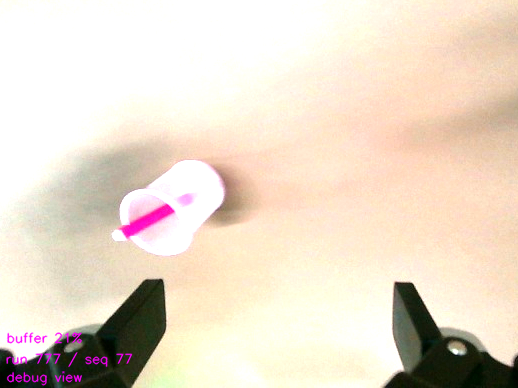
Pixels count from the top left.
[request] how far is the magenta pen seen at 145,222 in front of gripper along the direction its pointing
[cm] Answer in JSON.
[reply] {"estimate_cm": 30.0}
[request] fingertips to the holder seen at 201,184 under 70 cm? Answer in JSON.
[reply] {"estimate": true}
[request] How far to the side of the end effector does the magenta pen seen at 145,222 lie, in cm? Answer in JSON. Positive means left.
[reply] {"left_cm": 18.4}
